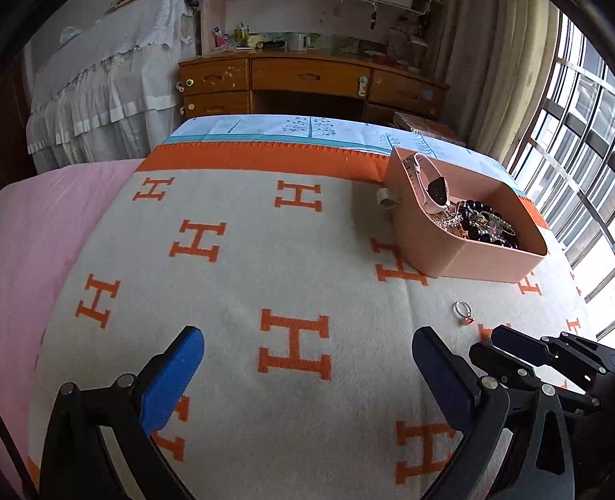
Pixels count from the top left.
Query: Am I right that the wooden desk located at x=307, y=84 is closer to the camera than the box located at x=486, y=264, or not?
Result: nope
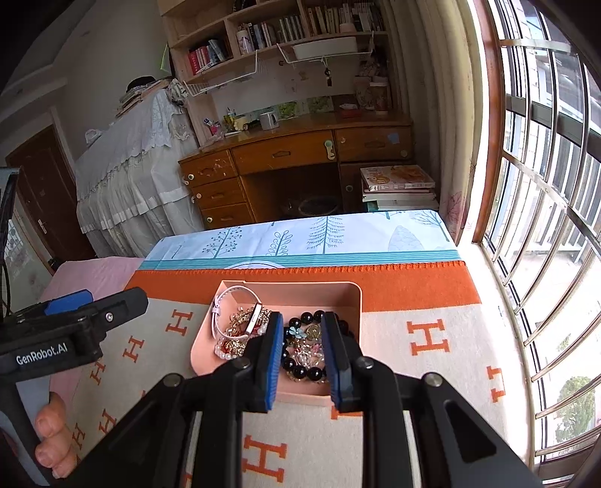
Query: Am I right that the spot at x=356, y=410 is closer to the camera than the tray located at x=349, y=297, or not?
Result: yep
